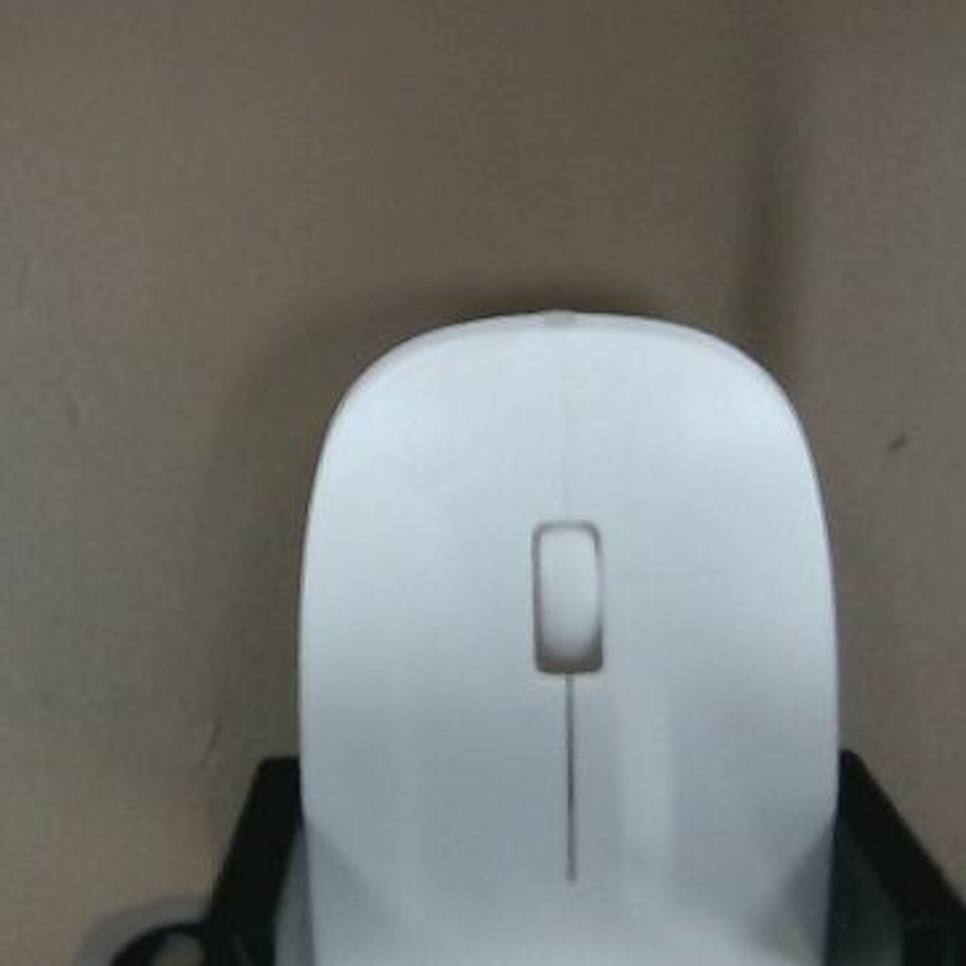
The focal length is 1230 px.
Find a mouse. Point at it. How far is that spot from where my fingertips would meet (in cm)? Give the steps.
Where the fingertips would meet: pixel (555, 819), depth ≈ 16.0 cm
Mouse: pixel (569, 624), depth ≈ 12.9 cm
Forward = object depth - fingertip depth = 12.9 - 16.0 = -3.1 cm
Right of the fingertips ≈ -0.1 cm
Down from the fingertips ≈ -3.2 cm
Total distance = √(forward² + right² + down²) = √((-3.1)² + (-0.1)² + (-3.2)²) = 4.5 cm
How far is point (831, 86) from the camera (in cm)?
13.8
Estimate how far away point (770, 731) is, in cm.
13.1
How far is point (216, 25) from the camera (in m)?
0.14
